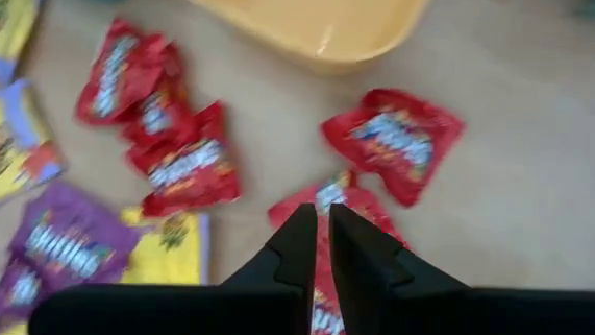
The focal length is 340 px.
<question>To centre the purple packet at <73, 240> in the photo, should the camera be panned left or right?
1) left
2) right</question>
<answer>1) left</answer>
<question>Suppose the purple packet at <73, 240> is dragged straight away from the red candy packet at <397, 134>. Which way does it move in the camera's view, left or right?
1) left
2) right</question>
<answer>1) left</answer>
